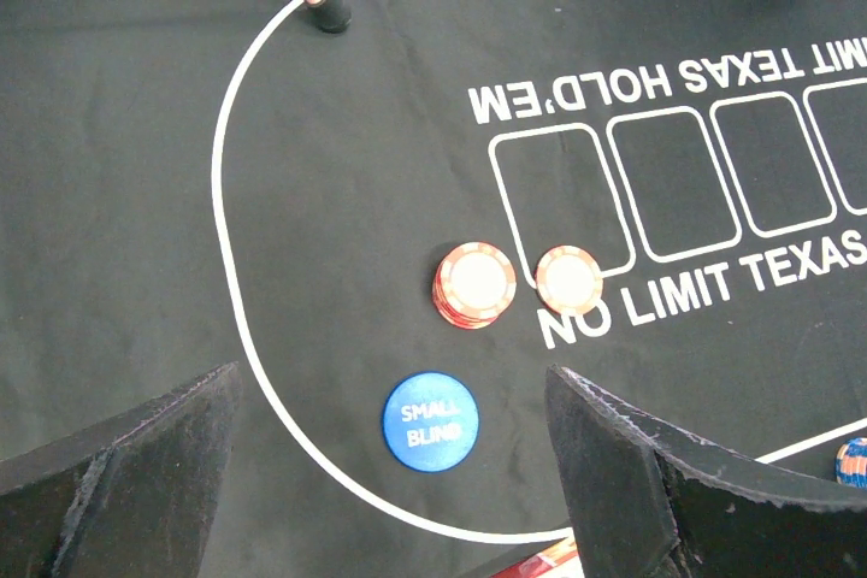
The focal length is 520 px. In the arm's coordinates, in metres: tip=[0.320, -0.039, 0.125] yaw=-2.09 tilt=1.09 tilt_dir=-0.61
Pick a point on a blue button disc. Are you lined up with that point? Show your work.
Blue button disc: at (431, 412)
Going straight down, the gripper lands at: (363, 395)
Offset right in the image ≈ 0.034 m
Offset up in the image ≈ -0.008 m
Image right, in the arm's axes = (cos(yaw), sin(yaw)) = (cos(-2.09), sin(-2.09)) = (-0.496, -0.868)
Image up, in the arm's axes = (-sin(yaw), cos(yaw)) = (0.868, -0.496)
Move = offset right × image right + offset up × image up = 0.034 × (-0.496, -0.868) + (-0.008) × (0.868, -0.496) = (-0.024, -0.026) m
Target = tip + move = (0.320, -0.039) + (-0.024, -0.026) = (0.296, -0.065) m
Distance to move = √((-0.024)² + (-0.026)²) = 0.035 m
Lined up (within 0.02 m)? 0.035 ≥ 0.02, so no
